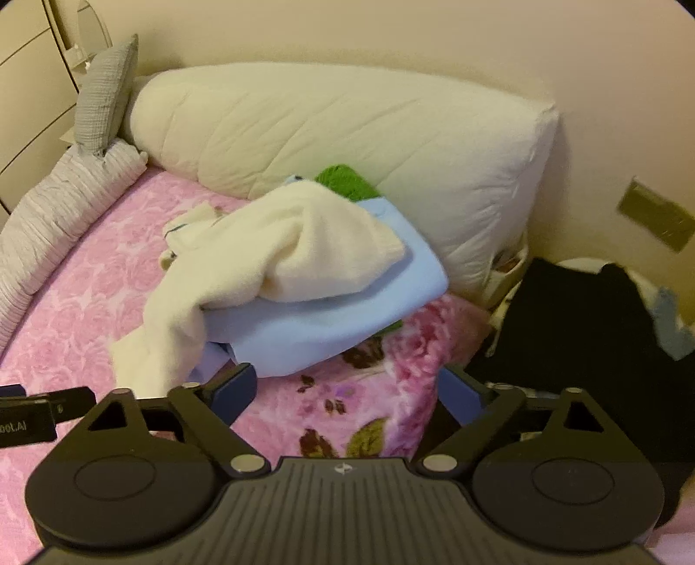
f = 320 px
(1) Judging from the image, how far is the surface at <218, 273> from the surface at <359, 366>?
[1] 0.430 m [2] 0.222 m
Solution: [2]
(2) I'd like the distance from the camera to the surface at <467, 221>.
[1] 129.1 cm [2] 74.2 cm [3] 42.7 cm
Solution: [3]
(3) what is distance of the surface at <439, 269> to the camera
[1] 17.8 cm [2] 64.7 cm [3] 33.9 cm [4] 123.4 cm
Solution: [3]
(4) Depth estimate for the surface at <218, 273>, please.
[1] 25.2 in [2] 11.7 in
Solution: [2]
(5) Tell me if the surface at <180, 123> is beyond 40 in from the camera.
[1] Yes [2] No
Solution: [2]
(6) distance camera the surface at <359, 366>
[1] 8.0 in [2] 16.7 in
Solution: [2]
